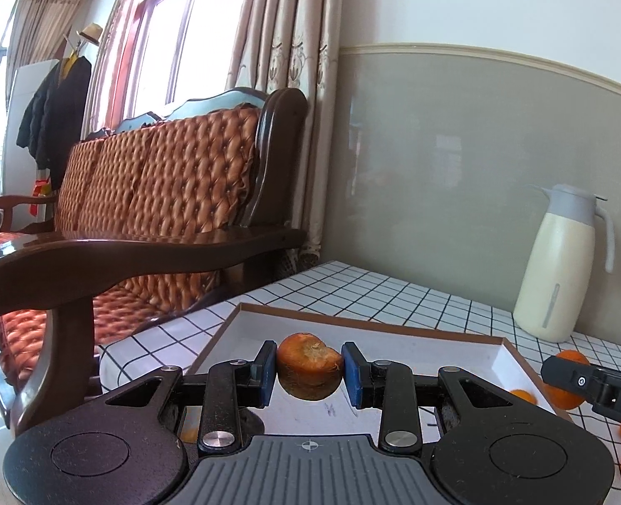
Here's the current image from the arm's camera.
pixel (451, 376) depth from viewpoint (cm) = 8.5
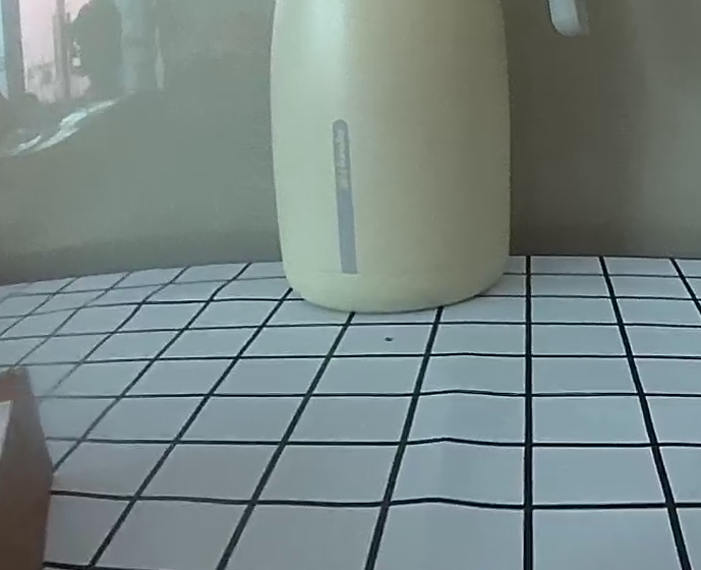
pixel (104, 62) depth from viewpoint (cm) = 55.0
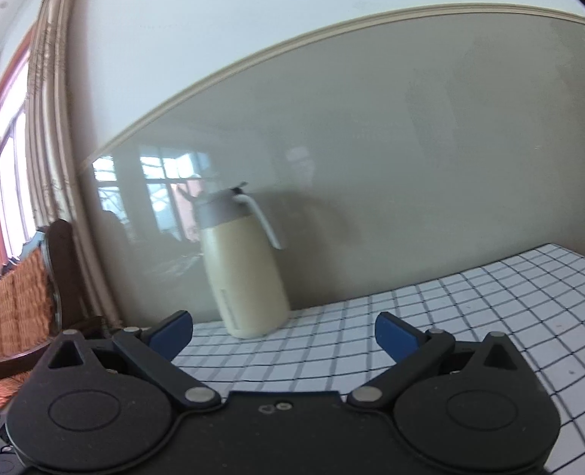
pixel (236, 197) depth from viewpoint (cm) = 48.7
